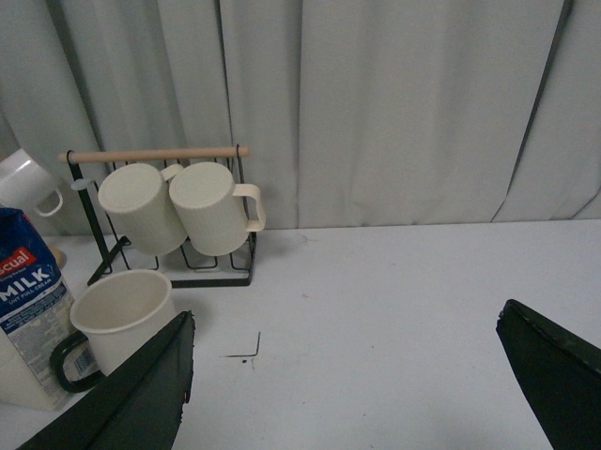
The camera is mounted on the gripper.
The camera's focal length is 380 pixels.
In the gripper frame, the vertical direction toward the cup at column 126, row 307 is down.
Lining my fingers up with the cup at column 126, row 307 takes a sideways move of 20.6 cm to the left.
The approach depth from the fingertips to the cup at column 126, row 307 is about 24.3 cm.
